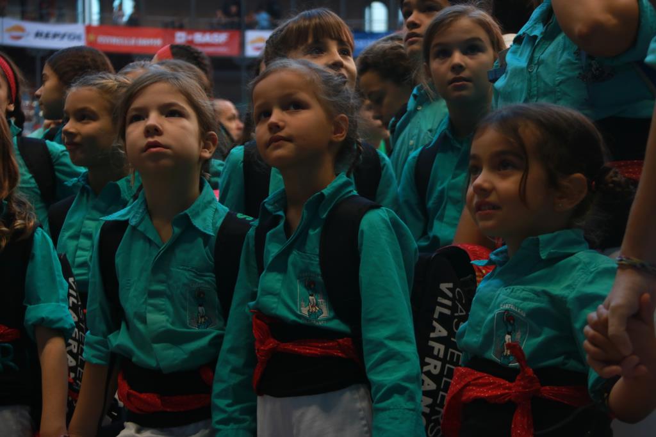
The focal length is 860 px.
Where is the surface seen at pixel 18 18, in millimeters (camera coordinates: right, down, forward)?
(-9082, -5873, 25172)

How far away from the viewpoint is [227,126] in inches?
250

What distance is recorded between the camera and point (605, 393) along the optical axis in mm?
1688

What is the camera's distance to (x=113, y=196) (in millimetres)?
3518

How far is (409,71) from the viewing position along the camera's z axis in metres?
4.36

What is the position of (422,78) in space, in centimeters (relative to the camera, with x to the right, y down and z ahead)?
(40, -59, 363)

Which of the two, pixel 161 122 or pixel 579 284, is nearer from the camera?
pixel 579 284

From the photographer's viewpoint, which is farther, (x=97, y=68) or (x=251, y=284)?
(x=97, y=68)

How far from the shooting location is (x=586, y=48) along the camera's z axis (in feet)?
6.93

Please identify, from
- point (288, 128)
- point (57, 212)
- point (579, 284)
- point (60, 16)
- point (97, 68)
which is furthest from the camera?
point (60, 16)

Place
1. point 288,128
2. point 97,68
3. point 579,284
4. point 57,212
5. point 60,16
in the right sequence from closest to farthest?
point 579,284 → point 288,128 → point 57,212 → point 97,68 → point 60,16

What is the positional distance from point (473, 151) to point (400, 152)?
162 cm

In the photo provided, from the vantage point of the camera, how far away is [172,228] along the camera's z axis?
2564mm

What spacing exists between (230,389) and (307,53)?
5.03 feet

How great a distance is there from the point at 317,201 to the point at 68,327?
92 centimetres

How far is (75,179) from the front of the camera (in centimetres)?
365

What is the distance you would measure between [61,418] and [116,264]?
49cm

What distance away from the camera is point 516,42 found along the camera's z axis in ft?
8.36

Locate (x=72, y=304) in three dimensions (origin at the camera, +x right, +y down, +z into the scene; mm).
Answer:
(-881, 296, 2957)

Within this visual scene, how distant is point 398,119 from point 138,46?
23331 mm

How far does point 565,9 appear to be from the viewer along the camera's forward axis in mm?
2131

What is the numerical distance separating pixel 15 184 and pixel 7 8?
24811 millimetres

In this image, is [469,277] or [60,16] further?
[60,16]
